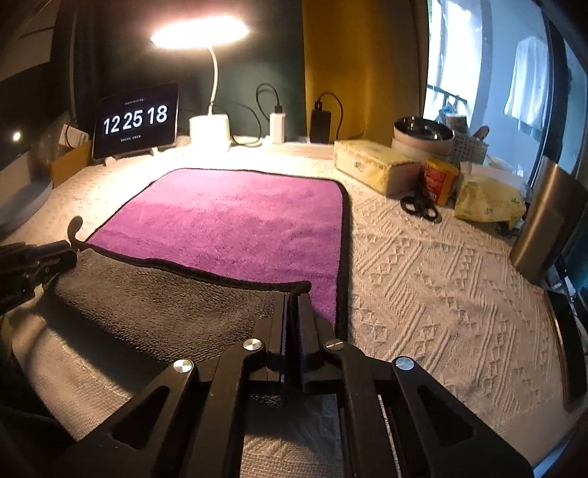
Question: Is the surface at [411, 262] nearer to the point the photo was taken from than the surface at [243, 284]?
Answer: no

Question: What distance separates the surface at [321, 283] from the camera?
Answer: ~0.175 m

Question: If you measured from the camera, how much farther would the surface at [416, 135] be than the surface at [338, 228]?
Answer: ~0.109 m

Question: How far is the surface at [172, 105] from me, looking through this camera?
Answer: ~0.422 m

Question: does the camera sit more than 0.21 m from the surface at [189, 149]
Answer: yes

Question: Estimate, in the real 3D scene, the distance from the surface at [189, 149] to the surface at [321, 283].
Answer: ~0.429 m

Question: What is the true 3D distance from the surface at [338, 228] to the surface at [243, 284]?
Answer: ~0.118 m

